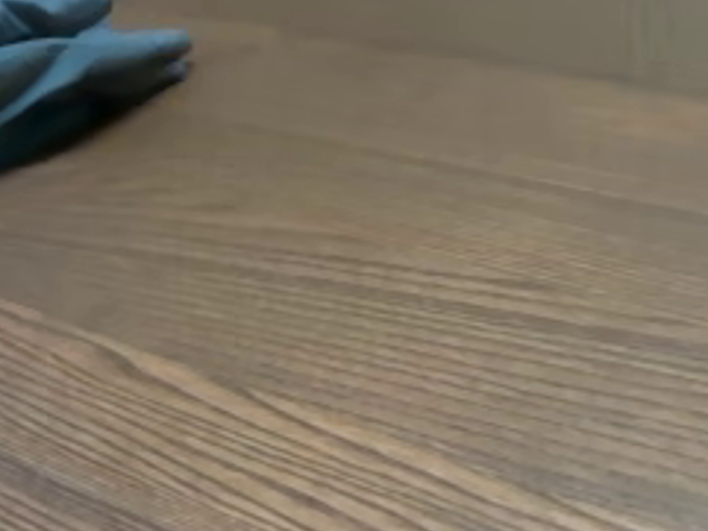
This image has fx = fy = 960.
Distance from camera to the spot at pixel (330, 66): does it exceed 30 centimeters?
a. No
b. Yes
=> b
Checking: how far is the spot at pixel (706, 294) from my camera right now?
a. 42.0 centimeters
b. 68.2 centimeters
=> a
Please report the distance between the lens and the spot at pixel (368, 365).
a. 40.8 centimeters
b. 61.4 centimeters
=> a
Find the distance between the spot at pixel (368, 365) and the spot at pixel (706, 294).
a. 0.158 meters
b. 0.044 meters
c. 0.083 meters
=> a
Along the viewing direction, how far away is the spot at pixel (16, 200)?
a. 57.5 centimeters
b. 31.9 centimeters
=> a
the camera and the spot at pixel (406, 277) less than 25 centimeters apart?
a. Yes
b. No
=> b
